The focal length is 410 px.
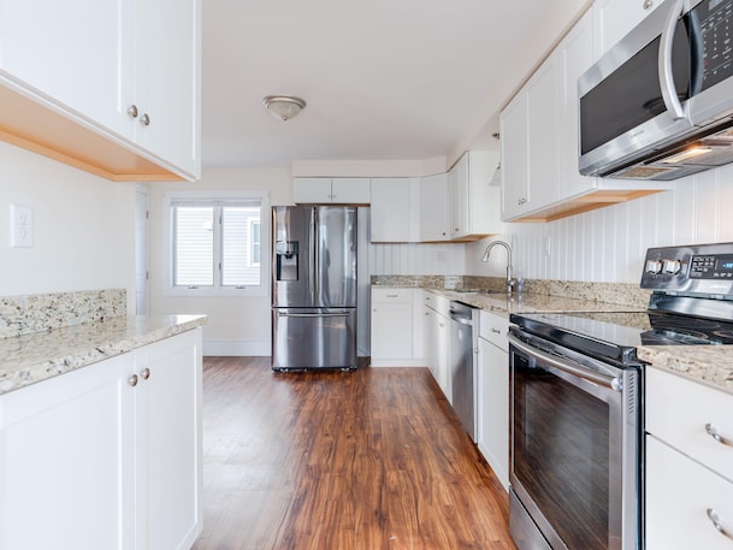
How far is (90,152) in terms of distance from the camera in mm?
1266

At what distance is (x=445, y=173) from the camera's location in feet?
14.7

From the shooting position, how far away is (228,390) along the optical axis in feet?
11.9

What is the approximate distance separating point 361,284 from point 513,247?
7.18 feet

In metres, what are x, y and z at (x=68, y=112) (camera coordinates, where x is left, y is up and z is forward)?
(0.67, 0.37, 0.93)

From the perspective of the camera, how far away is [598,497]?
1032mm

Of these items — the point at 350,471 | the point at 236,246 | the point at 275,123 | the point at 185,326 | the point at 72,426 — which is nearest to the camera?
the point at 72,426

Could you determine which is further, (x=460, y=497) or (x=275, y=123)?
(x=275, y=123)

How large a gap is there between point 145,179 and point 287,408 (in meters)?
2.11

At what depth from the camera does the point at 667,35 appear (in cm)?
109

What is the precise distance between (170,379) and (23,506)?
555mm

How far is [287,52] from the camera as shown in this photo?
7.95ft

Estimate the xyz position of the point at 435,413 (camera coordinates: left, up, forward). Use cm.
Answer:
(-50, -102, 303)

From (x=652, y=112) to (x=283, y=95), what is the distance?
2.44 m

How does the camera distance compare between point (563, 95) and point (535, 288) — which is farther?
point (535, 288)

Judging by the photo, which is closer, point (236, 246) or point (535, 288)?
point (535, 288)

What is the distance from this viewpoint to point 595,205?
2047mm

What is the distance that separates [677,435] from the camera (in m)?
0.81

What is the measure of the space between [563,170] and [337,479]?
6.01ft

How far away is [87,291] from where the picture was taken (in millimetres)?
1428

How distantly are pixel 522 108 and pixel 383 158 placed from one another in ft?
8.18

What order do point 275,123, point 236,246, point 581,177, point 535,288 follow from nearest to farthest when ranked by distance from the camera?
point 581,177, point 535,288, point 275,123, point 236,246

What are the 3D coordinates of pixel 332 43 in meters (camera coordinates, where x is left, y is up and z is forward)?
(0.19, 1.31, 2.33)
